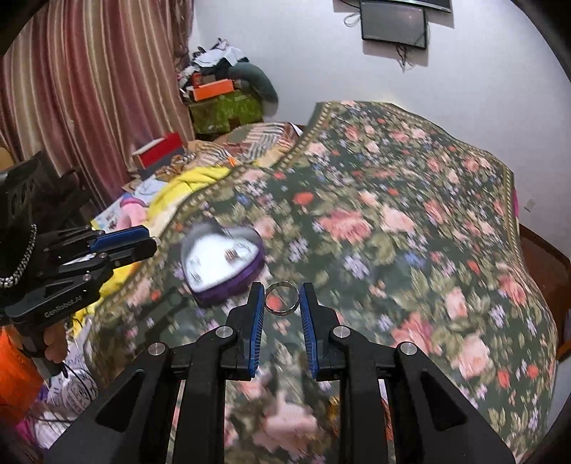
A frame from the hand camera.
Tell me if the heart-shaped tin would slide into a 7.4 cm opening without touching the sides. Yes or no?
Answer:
No
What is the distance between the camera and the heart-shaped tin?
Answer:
23.7 cm
